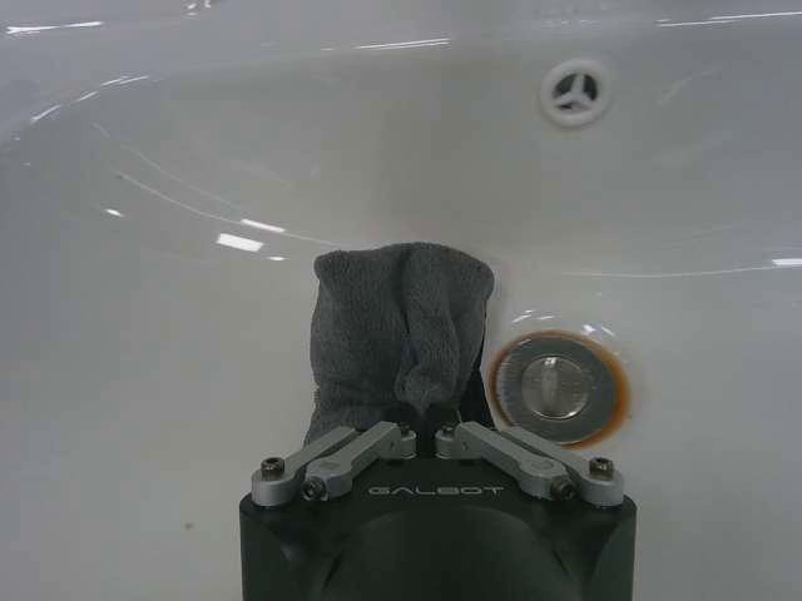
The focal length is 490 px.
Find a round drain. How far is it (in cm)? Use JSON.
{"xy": [574, 90], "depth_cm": 20.6}
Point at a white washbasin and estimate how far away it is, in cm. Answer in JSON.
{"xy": [348, 124], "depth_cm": 23.8}
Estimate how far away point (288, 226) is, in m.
0.28
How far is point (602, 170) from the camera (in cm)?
22.7
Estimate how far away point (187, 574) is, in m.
0.22
